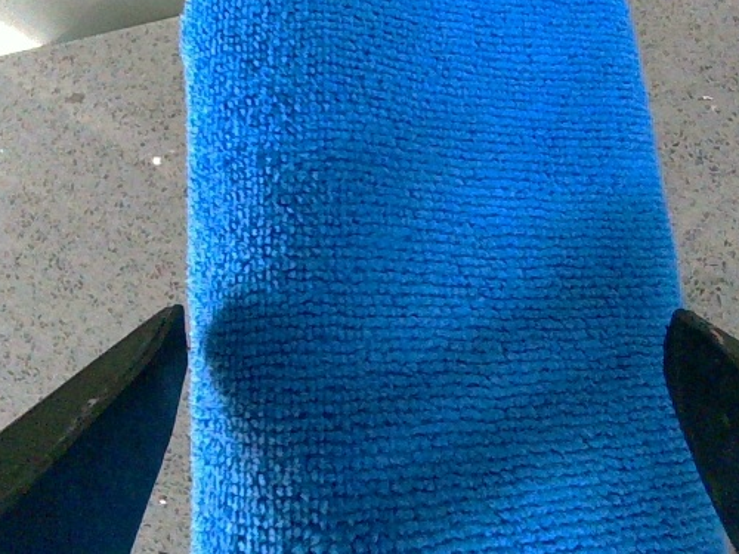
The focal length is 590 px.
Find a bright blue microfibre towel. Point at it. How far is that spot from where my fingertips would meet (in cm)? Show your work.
Where the fingertips would meet: at (416, 332), depth ≈ 10.2 cm
Bright blue microfibre towel: at (410, 172), depth ≈ 11.2 cm
Ahead = object depth − fingertip depth = 11.2 − 10.2 = 1.0 cm
Right of the fingertips ≈ 0.0 cm
Down from the fingertips ≈ -2.8 cm
Straight-line distance = √(ahead² + right² + down²) = √(1.0² + 0.0² + (-2.8)²) = 3.0 cm
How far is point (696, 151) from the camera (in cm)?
25.5
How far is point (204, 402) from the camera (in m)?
0.099
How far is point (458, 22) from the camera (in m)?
0.129
